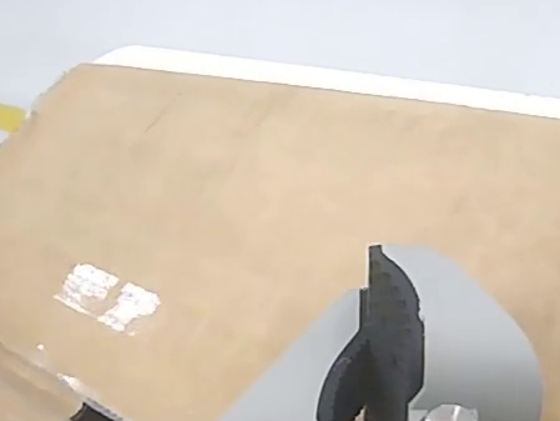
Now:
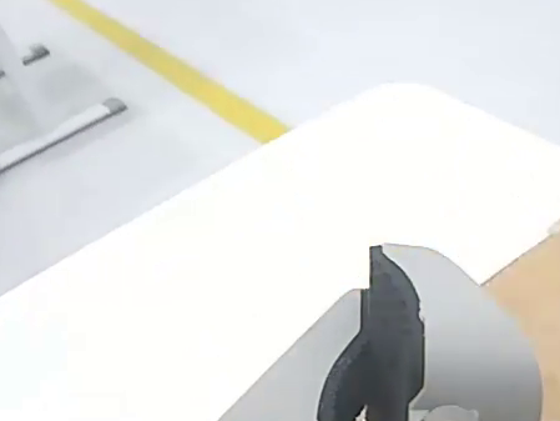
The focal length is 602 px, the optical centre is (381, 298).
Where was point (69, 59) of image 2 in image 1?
out of view
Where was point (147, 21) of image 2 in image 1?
out of view
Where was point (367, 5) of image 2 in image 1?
out of view
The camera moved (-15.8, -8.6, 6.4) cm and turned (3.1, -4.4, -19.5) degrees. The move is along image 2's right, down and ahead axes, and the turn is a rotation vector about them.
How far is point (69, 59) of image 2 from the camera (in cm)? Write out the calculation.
In image 1: out of view, so can't triangulate
Estimated depth ≈ 217.6 cm
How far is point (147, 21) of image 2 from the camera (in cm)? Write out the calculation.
In image 1: out of view, so can't triangulate
Estimated depth ≈ 230.0 cm
